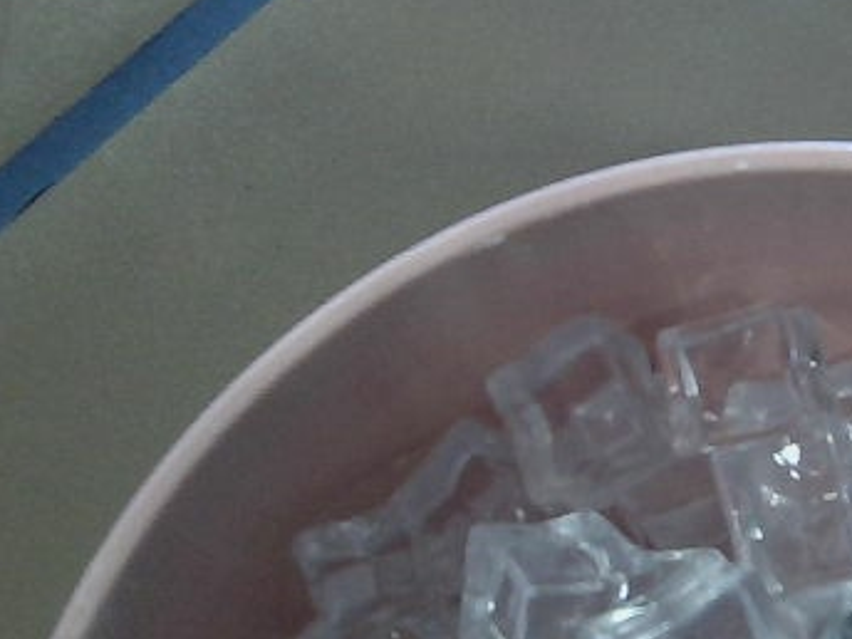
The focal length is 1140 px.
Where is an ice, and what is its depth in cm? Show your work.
Location: (580, 402)
Endpoints: (552, 334), (616, 498)
Size in the image = sqrt((616 - 552)**2 + (498 - 334)**2) = 176 px
Physical size ~ 2.9 cm
Distance from the camera = focal length * physical size / size in the image = 1140 * 2.9 / 176 = 18.8 cm
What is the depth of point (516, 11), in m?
0.24
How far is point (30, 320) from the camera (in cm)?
23.3
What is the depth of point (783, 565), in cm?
17.6
